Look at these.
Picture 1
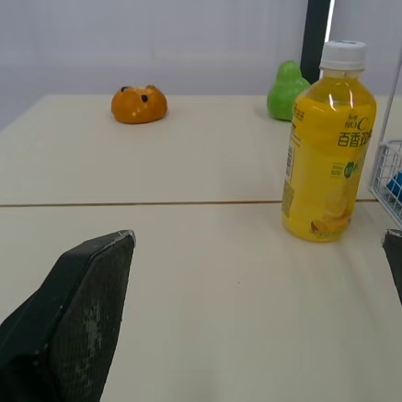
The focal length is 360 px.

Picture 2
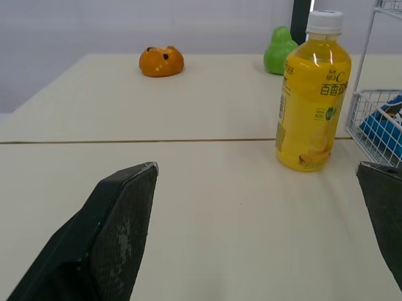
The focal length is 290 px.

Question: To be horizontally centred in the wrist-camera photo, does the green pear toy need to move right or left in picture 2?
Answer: Left.

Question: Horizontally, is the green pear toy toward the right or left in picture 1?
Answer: Right.

